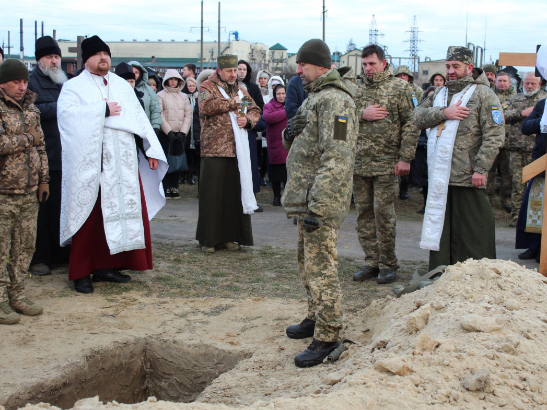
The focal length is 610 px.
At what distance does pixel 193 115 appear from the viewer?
37.0 feet

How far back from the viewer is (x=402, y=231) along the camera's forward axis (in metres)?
8.48

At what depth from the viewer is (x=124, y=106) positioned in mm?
5780

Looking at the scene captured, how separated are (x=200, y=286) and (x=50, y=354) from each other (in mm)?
1884

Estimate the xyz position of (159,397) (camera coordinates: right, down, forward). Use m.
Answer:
(-0.82, 1.39, 4.42)

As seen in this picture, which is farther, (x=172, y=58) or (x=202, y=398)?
(x=172, y=58)

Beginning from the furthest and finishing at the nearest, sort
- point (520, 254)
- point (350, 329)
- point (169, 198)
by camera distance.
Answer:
point (169, 198) → point (520, 254) → point (350, 329)

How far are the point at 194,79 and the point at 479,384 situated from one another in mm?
10231

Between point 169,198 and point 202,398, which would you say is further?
point 169,198

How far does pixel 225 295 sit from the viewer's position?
18.4ft

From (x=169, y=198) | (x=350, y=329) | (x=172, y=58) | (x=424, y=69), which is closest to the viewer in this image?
(x=350, y=329)

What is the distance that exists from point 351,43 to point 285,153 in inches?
1994

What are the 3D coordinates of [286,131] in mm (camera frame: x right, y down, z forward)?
(88, -510, 4256)

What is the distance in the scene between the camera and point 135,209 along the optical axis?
5.80 meters

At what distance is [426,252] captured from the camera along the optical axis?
23.8 feet

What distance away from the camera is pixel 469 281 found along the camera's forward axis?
4.13m

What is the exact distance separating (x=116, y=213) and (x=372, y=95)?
2.69 m

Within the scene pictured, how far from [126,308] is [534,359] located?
3.37 m

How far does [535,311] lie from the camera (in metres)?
3.69

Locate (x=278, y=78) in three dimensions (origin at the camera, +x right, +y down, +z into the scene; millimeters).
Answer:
(89, -2156, 10417)

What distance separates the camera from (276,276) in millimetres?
6240

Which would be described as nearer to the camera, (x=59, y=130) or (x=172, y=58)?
(x=59, y=130)

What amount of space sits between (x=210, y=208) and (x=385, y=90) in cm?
248
